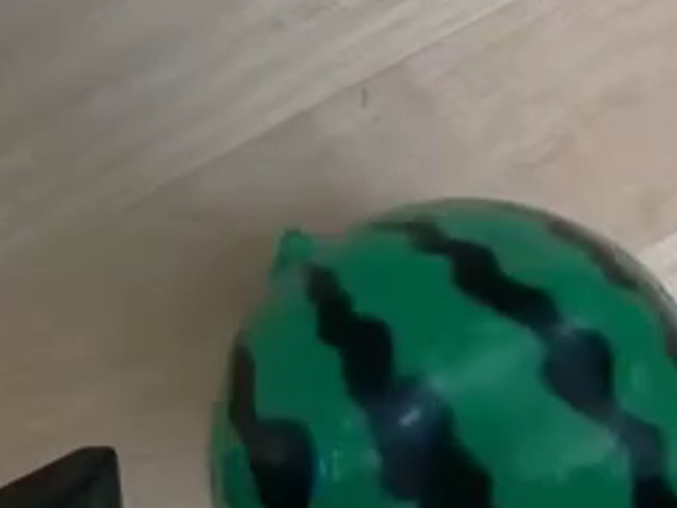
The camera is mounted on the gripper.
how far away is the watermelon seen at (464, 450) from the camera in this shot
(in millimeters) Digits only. 85
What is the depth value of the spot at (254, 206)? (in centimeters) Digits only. 13.2
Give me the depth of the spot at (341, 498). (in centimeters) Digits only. 8.6
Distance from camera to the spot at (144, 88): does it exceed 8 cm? yes
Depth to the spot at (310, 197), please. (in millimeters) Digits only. 134
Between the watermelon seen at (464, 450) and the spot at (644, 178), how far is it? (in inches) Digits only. 3.3
